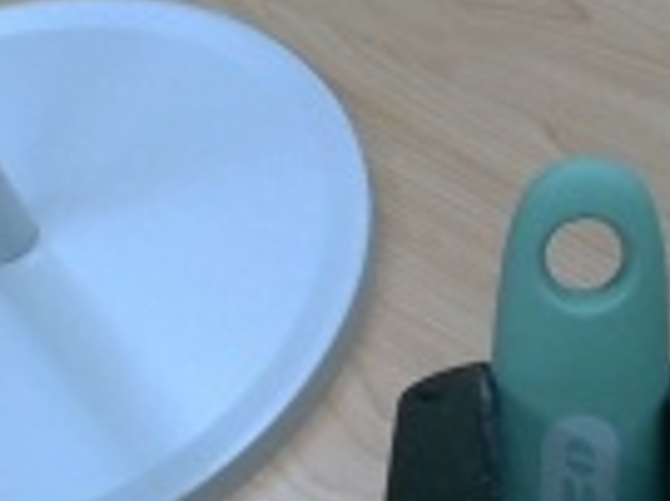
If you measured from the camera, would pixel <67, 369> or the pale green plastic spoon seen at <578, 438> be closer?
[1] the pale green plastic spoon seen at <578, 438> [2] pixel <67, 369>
1
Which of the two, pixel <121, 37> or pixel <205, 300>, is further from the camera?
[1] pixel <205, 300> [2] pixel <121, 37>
2
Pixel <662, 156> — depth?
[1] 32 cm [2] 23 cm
1
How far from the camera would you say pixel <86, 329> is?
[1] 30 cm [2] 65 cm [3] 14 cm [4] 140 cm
1
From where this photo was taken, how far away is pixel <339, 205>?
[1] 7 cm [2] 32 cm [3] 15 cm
2
